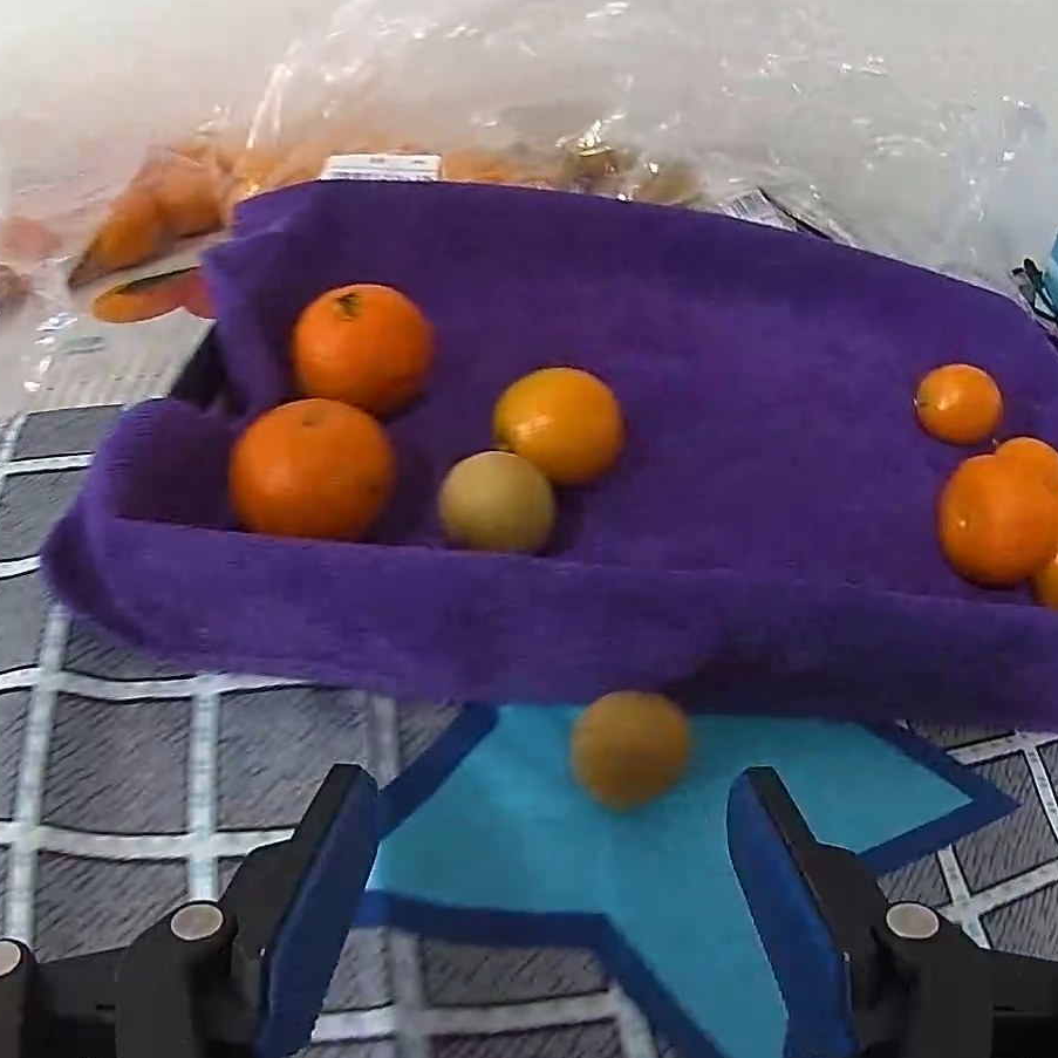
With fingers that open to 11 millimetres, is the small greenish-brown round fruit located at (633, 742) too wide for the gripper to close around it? yes
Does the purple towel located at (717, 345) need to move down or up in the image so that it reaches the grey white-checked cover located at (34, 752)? down
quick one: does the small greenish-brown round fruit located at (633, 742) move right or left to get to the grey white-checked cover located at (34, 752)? left
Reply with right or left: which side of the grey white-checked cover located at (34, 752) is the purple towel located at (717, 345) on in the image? right
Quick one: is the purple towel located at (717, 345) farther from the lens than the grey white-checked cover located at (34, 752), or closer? farther
